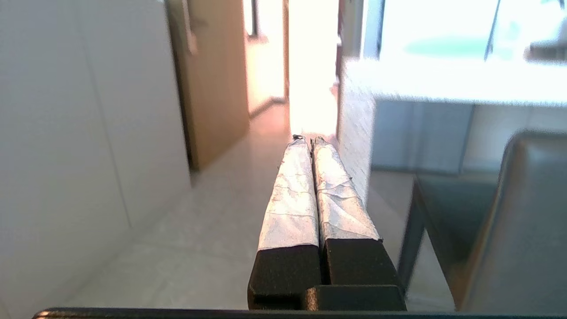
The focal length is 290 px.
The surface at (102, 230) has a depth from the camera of 1.22 m.
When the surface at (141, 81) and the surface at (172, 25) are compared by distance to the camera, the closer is the surface at (141, 81).
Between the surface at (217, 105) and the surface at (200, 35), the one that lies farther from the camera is the surface at (217, 105).
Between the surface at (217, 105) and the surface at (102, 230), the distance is 1.32 m.
